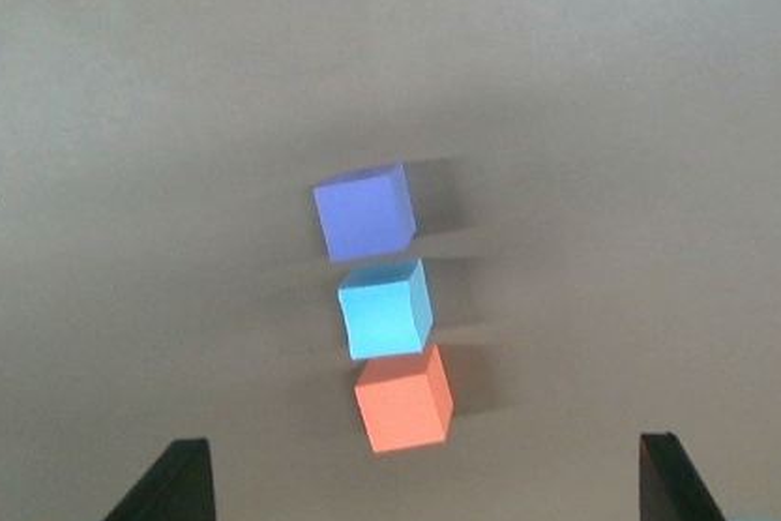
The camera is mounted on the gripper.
Estimate the distance from the fingertips to the blue block at [384, 297]. (in centimetres) Round it. Number only. 41
Is the orange block at [405, 400] located at the right of the gripper, in this picture? Nope
How far from the camera would you say the orange block at [405, 400] is, in centimetres? Round it. Number only. 59
